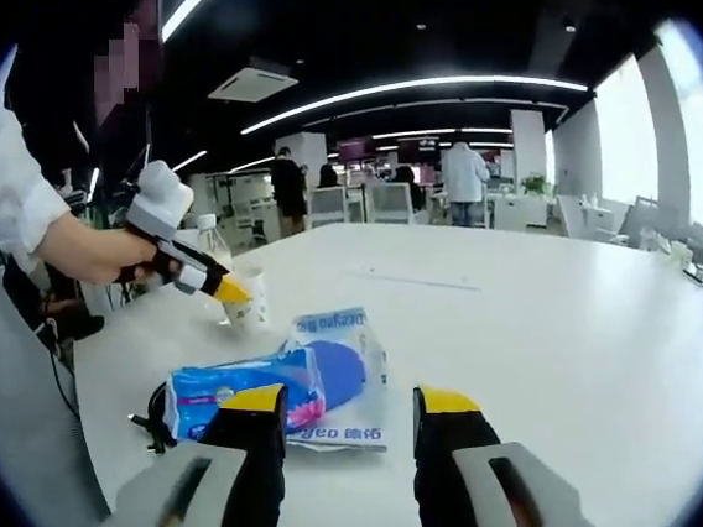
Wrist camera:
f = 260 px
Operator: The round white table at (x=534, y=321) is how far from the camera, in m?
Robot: 0.311 m.
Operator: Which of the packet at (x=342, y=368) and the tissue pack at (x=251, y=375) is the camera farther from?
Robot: The packet.
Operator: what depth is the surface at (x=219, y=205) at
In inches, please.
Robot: 193.5 in.
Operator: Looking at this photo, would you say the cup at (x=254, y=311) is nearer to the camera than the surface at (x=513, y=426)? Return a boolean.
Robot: False
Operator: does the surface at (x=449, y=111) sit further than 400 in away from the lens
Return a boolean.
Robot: False
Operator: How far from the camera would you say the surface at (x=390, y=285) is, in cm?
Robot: 49.6 cm.
